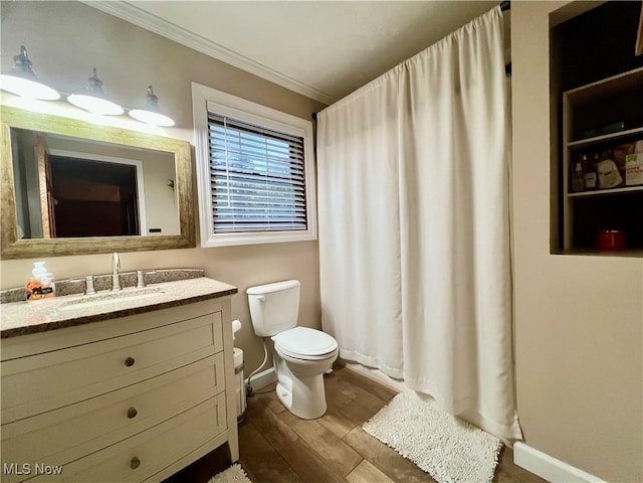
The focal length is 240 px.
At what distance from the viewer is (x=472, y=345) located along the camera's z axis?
1374 mm

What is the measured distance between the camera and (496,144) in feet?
3.95

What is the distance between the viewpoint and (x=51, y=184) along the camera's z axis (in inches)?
45.8

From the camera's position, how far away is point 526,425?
117cm

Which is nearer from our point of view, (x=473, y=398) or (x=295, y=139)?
(x=473, y=398)

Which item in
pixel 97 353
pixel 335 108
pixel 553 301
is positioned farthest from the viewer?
pixel 335 108

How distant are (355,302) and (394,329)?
14.7 inches

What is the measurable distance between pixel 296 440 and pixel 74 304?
133 centimetres

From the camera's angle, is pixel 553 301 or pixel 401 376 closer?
pixel 553 301

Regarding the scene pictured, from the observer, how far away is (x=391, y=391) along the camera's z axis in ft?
5.84

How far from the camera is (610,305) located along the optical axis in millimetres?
949

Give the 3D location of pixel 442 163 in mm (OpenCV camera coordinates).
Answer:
(700, -450, 1385)

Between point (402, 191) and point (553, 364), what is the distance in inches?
44.3

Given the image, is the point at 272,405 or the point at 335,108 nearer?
the point at 272,405

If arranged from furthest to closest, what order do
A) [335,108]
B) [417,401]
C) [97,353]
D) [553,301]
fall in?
1. [335,108]
2. [417,401]
3. [553,301]
4. [97,353]

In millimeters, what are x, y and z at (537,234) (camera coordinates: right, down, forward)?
(980, -30, 1090)

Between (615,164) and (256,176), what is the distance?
2.05 metres

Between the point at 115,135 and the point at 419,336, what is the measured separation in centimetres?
215

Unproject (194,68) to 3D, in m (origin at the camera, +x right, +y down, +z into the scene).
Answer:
(-0.83, -1.12, 1.56)

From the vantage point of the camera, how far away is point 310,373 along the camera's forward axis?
1491 millimetres

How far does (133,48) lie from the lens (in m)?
1.35

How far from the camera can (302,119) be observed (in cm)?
211

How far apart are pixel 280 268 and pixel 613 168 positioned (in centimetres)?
200
